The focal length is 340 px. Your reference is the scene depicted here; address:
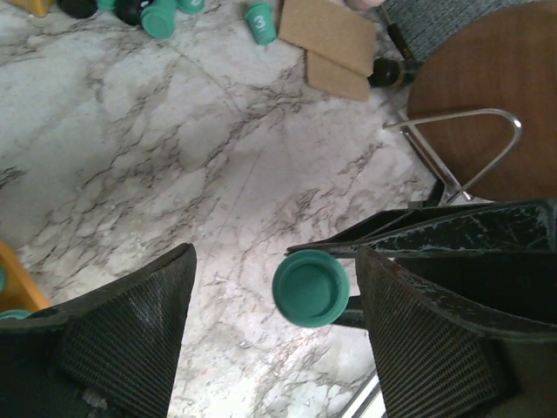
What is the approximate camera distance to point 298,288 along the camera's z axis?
15.7 centimetres

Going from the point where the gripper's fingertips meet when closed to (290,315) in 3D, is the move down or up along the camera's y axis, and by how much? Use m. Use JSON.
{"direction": "down", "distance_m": 0.031}

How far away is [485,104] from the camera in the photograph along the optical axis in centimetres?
40.7

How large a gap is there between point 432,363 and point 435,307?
0.042ft

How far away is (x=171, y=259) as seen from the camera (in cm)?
12.2

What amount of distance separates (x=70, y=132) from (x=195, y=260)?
261 millimetres

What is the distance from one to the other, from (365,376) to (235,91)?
37.4 centimetres

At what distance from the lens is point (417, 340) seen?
0.267 ft

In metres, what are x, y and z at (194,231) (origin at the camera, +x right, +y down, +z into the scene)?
(-0.087, 0.022, 0.355)

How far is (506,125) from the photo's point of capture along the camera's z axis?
402mm

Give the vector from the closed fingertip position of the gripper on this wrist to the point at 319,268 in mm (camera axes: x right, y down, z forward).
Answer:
(25, 9, 7)

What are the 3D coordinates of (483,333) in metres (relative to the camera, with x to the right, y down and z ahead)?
(0.034, 0.021, 0.056)

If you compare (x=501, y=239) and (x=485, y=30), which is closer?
(x=501, y=239)

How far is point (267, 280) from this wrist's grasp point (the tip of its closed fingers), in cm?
23.3

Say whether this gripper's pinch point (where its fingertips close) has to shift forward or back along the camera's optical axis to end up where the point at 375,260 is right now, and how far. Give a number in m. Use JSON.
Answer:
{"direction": "back", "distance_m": 0.030}

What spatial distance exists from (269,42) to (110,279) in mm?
346

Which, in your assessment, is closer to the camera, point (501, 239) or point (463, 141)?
point (501, 239)

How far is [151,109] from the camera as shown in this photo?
36.7 cm

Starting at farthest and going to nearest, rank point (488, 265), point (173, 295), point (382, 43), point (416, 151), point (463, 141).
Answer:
point (382, 43) → point (416, 151) → point (463, 141) → point (488, 265) → point (173, 295)

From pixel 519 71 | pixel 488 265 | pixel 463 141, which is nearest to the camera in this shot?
pixel 488 265

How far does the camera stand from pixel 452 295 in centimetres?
9.0

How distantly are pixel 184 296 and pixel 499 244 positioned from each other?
0.439 feet

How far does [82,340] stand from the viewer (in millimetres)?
66

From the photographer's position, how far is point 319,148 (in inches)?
17.69

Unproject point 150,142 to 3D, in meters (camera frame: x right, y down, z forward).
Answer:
(-0.135, -0.071, 0.358)

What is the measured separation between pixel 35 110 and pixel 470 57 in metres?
0.468

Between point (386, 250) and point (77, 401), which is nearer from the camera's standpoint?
point (77, 401)
